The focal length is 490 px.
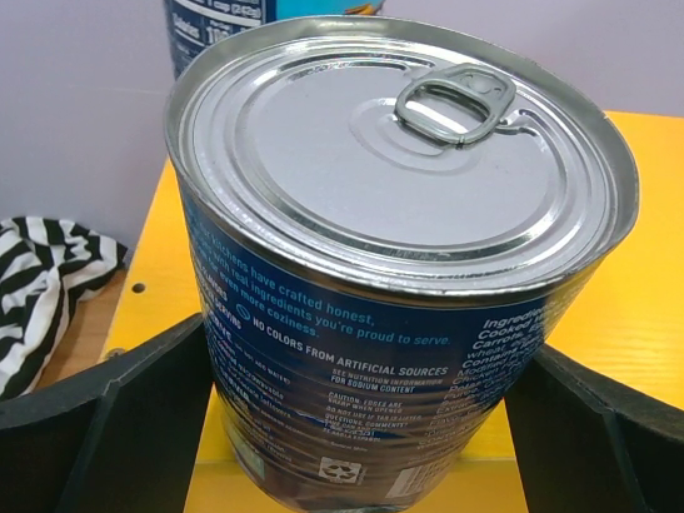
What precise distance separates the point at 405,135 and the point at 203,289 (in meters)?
0.05

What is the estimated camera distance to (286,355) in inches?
3.23

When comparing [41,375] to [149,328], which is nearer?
[149,328]

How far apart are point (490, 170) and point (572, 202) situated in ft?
0.05

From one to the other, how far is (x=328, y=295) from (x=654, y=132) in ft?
1.12

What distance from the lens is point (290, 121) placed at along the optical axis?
0.285ft

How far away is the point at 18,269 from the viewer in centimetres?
57.9

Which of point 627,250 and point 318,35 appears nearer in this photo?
point 318,35

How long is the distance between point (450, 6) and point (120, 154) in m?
0.37

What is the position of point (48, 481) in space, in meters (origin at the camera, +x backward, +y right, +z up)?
(-0.067, -0.040, -0.031)

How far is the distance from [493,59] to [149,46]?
435 millimetres

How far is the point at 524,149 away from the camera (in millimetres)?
89

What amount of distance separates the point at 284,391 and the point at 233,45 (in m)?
0.07

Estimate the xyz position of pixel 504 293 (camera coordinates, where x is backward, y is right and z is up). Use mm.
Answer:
(-66, 22, -5)

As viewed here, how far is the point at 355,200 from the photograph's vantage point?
0.07 metres

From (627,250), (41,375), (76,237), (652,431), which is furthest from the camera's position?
(76,237)

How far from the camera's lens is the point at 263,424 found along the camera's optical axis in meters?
0.11

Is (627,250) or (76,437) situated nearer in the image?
(76,437)

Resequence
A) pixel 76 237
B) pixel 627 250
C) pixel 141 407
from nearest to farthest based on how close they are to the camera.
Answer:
1. pixel 141 407
2. pixel 627 250
3. pixel 76 237

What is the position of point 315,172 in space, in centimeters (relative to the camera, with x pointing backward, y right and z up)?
(-7.8, -0.4, 1.3)

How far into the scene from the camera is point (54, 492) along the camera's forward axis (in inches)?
2.71

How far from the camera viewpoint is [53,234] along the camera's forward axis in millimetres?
614

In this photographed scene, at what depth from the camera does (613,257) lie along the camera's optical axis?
23.2 cm
